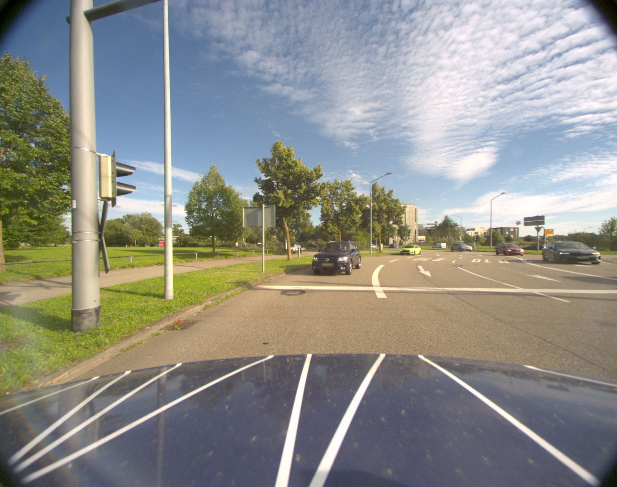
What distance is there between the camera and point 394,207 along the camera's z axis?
30099 mm

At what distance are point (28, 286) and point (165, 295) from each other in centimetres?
721

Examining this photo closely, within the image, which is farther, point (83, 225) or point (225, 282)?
point (225, 282)

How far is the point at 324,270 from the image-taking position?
34.9 ft

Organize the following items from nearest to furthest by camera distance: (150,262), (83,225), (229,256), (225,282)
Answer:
(83,225) → (225,282) → (150,262) → (229,256)

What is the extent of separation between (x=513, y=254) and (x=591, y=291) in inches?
940

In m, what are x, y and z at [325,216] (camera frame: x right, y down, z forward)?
(1.80, -3.27, 24.53)

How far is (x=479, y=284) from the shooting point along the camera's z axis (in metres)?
8.17

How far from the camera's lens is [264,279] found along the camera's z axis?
9382 millimetres

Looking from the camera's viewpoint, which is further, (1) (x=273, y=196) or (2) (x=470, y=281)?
(1) (x=273, y=196)

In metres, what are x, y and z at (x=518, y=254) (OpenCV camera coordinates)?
(24.43, 1.01, 25.36)

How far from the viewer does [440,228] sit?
70.2 metres

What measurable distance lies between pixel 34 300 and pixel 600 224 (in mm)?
77137

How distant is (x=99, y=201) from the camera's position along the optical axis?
3772 mm

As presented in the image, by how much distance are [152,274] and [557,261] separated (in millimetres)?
25025

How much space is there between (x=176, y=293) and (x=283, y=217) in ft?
35.5

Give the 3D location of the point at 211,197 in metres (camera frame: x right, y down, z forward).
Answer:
(-8.50, -4.19, 18.69)

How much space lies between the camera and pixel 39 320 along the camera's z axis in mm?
4708

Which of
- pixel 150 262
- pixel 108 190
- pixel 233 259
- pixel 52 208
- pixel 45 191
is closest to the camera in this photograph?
pixel 108 190

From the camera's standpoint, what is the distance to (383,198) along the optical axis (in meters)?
30.1

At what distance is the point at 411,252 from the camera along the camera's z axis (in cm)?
2871

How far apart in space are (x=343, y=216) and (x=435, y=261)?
31.8 ft
